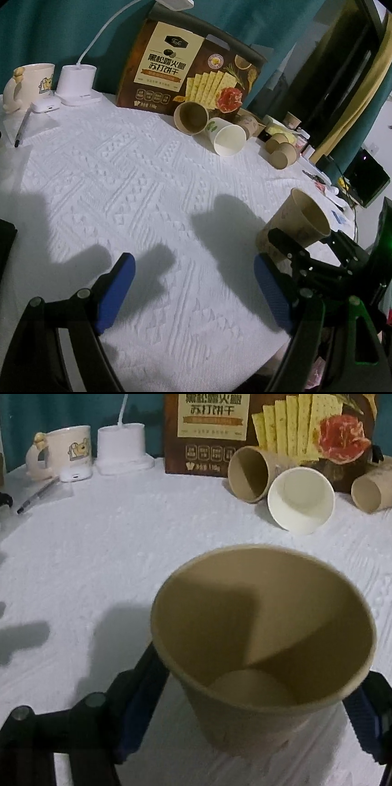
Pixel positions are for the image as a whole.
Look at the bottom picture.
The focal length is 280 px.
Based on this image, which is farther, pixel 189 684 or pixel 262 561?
pixel 262 561

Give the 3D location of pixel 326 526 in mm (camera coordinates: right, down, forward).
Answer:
(154, -75, 301)

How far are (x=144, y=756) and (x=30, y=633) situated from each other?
0.126 metres

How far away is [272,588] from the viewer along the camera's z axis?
0.399 feet

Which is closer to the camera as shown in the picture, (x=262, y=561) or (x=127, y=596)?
(x=262, y=561)

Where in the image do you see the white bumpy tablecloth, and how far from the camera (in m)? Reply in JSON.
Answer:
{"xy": [106, 547], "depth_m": 0.273}

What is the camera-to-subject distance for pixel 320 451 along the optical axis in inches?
14.11

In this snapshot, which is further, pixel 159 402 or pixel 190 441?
pixel 159 402

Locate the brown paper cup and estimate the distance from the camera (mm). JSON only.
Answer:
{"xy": [263, 643], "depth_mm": 140}

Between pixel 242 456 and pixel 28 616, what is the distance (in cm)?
31.5

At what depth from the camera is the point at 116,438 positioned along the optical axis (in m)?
0.444

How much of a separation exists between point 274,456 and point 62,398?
1.709 ft

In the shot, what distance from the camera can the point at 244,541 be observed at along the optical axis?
0.909ft

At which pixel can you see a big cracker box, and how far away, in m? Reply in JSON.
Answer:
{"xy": [272, 398], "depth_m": 0.327}

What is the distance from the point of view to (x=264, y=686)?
0.148 m

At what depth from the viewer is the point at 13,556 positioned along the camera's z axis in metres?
0.265

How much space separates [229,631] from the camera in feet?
0.444

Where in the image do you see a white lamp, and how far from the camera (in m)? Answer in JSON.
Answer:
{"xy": [125, 444], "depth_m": 0.456}

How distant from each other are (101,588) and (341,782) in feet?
0.709

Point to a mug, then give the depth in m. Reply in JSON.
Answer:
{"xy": [62, 450], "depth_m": 0.425}

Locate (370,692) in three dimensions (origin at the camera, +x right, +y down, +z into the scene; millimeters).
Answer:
(54, 34, 73)

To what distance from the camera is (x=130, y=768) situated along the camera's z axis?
12.1 centimetres
